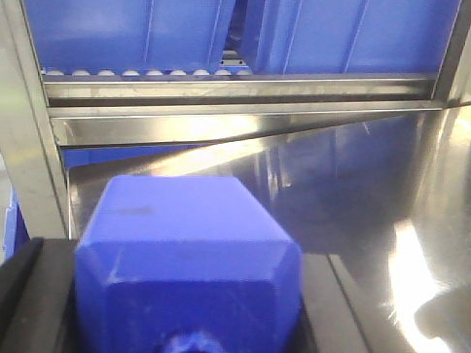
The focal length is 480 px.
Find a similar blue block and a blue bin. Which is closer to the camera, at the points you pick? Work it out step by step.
Similar blue block: pixel (189, 270), depth ~ 7.8 cm
Blue bin: pixel (318, 18), depth ~ 65.7 cm
Comparison: 7.8 < 65.7
Closer to the camera: similar blue block
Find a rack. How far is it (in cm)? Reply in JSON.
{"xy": [3, 106], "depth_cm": 52.9}
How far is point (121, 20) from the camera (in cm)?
63.6
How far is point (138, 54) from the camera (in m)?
0.67
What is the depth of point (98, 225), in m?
0.09
